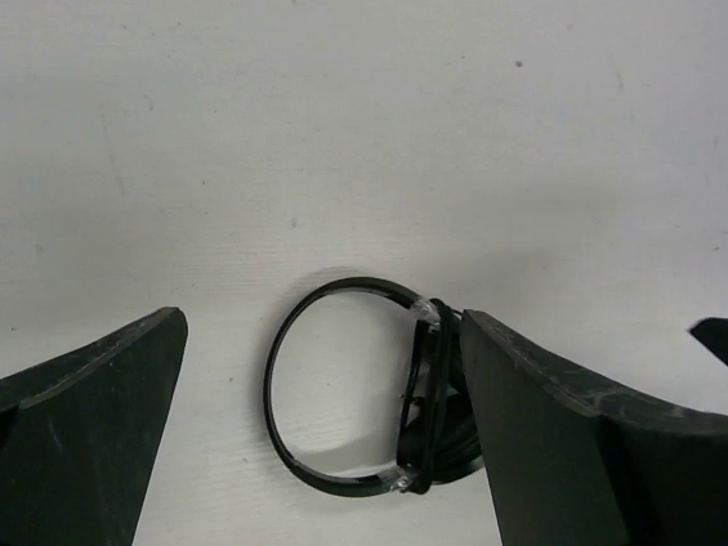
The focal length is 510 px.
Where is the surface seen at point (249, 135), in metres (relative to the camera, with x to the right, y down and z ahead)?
(-0.084, -0.100, 0.365)

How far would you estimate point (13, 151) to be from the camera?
313 mm

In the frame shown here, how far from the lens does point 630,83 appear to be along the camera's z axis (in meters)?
0.490

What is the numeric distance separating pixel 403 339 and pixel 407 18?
0.865 ft

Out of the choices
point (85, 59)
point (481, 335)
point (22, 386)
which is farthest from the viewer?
point (85, 59)

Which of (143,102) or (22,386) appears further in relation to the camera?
(143,102)

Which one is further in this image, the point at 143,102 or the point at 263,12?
the point at 263,12

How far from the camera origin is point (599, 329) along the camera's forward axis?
448mm

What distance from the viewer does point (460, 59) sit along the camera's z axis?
430mm

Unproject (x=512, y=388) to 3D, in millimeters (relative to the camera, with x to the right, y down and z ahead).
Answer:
(31, 24, 107)

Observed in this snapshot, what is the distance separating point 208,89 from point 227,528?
1.003 ft

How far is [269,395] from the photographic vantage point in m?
0.345

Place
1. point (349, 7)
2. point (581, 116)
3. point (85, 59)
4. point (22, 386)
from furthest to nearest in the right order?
point (581, 116) → point (349, 7) → point (85, 59) → point (22, 386)

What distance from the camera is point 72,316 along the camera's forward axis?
1.036ft

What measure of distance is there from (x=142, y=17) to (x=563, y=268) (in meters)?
0.387

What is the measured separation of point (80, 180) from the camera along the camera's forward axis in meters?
0.324

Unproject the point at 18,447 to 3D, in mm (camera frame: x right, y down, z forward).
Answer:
(-52, 26, 73)

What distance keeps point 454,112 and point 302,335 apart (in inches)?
8.78

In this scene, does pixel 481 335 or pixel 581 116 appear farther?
pixel 581 116

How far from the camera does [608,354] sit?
44.9 cm

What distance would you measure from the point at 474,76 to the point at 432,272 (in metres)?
0.175

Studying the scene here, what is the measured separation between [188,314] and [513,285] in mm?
258

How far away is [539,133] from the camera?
0.449m
